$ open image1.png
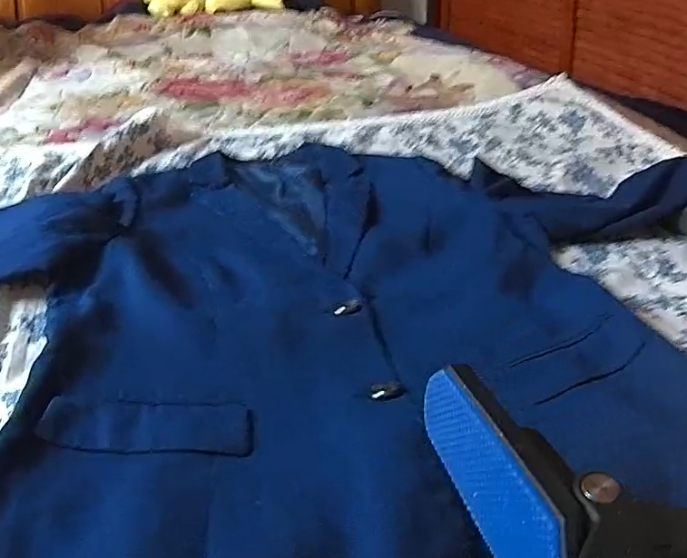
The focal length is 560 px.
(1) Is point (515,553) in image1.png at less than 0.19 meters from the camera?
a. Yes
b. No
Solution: a
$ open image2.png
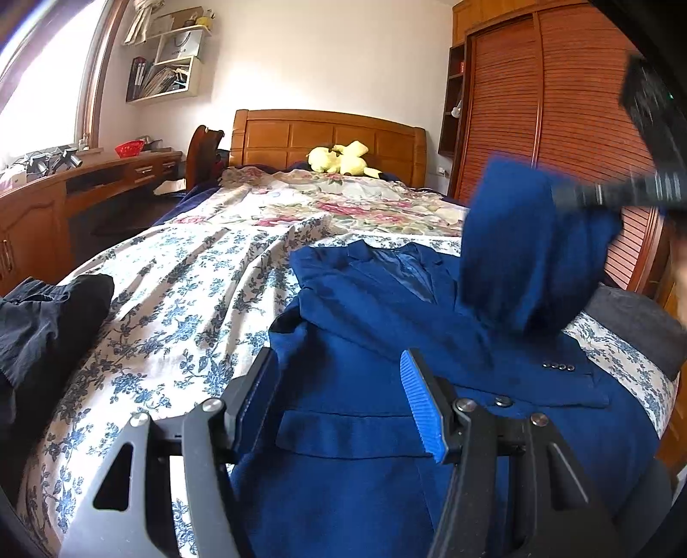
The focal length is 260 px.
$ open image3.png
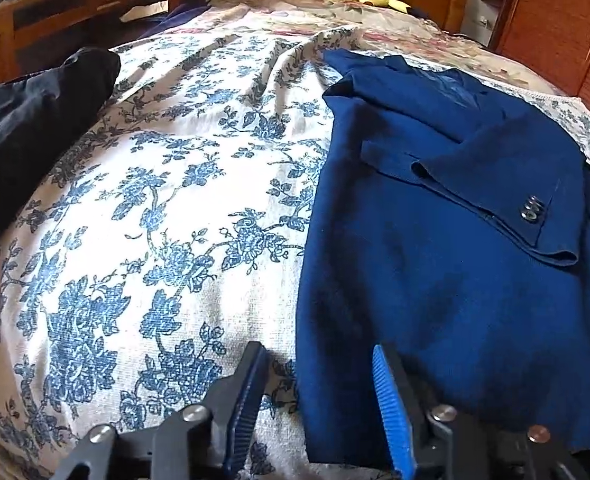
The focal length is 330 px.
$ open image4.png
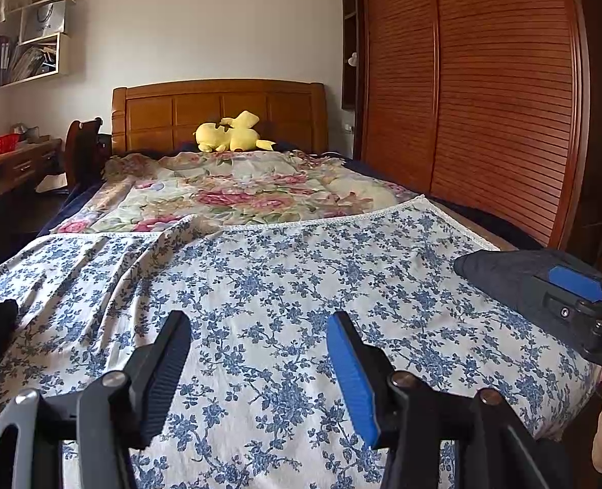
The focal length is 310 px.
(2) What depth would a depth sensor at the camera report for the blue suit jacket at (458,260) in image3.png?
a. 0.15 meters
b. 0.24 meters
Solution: a
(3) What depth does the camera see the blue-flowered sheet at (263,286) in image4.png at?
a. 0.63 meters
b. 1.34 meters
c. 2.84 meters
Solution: a
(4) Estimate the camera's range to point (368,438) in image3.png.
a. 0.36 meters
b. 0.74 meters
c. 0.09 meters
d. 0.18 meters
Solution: c
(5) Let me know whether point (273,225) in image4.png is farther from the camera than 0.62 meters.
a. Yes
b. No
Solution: a
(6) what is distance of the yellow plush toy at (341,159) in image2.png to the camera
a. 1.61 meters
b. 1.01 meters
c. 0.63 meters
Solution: a
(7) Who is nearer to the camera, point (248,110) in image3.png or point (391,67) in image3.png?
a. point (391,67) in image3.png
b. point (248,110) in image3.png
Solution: b
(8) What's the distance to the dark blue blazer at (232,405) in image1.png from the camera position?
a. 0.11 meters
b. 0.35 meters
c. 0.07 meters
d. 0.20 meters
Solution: b
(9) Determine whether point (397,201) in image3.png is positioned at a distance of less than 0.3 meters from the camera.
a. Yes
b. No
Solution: a
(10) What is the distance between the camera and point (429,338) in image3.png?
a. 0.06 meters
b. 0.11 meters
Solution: b
